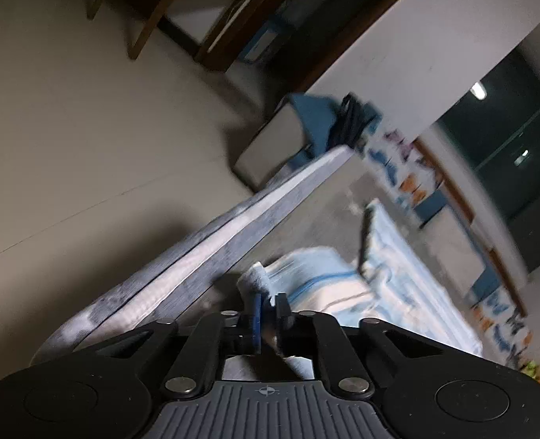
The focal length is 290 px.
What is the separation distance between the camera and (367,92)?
1859 millimetres

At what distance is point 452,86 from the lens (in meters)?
1.576

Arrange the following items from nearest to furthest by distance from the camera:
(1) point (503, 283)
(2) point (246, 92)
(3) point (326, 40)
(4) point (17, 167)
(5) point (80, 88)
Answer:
(4) point (17, 167) → (5) point (80, 88) → (1) point (503, 283) → (2) point (246, 92) → (3) point (326, 40)

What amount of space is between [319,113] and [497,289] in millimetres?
1825

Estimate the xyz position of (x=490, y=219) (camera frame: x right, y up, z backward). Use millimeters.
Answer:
(1911, 23, -2034)

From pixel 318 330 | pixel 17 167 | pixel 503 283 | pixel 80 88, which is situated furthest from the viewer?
pixel 503 283

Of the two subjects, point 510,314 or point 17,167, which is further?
point 510,314

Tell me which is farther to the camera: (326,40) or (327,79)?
(326,40)

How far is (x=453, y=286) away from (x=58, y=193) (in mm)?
1242

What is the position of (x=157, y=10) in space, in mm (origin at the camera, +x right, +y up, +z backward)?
(-688, 1309, -1404)

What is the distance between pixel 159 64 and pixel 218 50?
0.561 metres

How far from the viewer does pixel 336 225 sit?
340mm

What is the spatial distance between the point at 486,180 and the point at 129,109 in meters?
2.901

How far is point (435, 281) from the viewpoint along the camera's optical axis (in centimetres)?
50.2

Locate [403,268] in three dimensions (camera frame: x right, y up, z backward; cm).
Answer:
(18.8, -6.7, -38.2)

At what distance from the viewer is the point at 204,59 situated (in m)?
2.205

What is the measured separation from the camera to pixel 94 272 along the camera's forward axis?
31.52 inches

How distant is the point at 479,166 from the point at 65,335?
2977 millimetres

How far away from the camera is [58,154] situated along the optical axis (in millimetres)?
921

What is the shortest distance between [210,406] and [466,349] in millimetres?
543

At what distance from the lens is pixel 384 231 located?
404 millimetres

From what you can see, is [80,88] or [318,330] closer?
[318,330]

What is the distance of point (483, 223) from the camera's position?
6.400 ft
